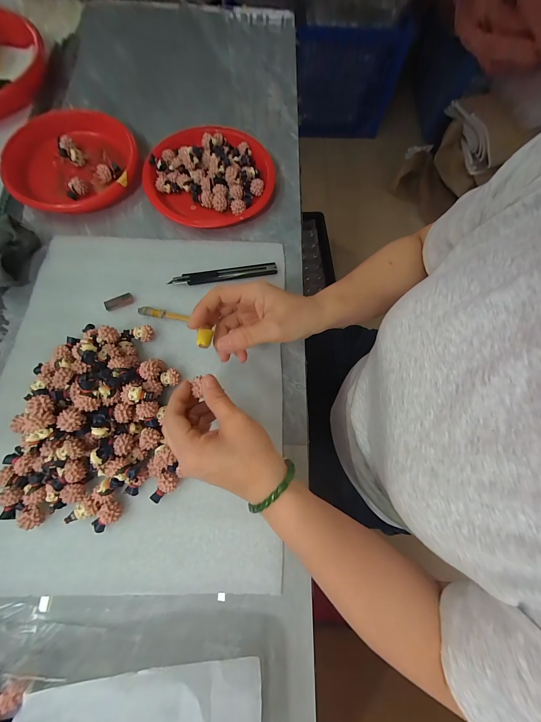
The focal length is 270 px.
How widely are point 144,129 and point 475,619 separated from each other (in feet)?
2.27

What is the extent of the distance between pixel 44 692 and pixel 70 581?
2.76 inches

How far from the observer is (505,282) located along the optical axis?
177mm

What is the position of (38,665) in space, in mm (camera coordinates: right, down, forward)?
(-206, 271, 241)

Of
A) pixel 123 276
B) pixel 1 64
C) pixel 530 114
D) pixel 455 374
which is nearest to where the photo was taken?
pixel 455 374

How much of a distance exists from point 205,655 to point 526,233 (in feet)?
1.40

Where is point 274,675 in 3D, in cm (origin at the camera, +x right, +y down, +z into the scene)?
(0.4, 28.6, 24.6)

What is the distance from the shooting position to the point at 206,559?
26.9 cm

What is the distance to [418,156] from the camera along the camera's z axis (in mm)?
1421

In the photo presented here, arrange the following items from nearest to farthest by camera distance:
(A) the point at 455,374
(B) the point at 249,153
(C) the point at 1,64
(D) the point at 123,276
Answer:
(A) the point at 455,374
(D) the point at 123,276
(B) the point at 249,153
(C) the point at 1,64

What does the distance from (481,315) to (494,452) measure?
9.0 cm

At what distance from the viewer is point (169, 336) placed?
13.20 inches

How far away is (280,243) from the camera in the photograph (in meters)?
0.38

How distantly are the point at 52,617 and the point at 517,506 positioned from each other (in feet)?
1.28

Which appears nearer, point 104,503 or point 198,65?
point 104,503

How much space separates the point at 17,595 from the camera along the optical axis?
25.5 centimetres

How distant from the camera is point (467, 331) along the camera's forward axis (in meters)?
0.20

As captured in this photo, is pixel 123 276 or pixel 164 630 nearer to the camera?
pixel 164 630

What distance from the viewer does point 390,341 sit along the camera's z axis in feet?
0.86

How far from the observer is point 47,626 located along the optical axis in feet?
0.83

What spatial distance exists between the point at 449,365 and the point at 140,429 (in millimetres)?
294

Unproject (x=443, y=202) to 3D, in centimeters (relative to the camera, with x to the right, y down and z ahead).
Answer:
(108.0, -98.6, 168.6)

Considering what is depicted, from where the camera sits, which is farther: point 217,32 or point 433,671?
point 217,32
